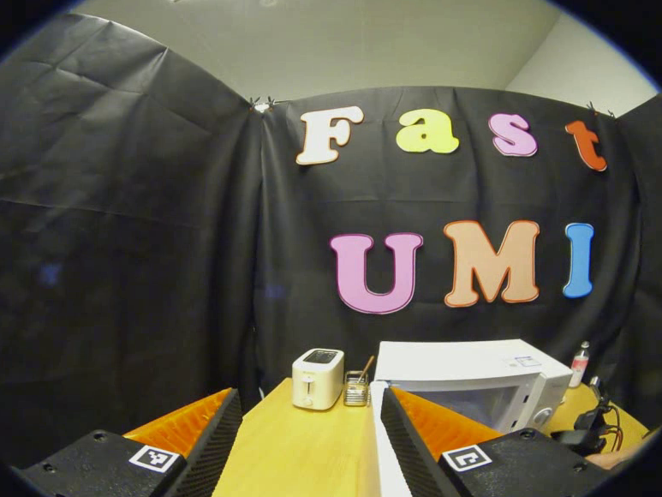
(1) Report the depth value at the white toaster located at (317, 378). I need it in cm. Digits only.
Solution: 63.1
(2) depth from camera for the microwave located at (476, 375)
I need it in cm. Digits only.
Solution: 39.4
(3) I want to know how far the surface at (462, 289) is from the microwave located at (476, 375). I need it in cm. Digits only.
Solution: 46.7
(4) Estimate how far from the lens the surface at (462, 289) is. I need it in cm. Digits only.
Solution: 81.7
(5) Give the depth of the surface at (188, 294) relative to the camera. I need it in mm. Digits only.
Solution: 673
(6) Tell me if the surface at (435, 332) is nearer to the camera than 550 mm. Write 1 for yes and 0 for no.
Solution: 0
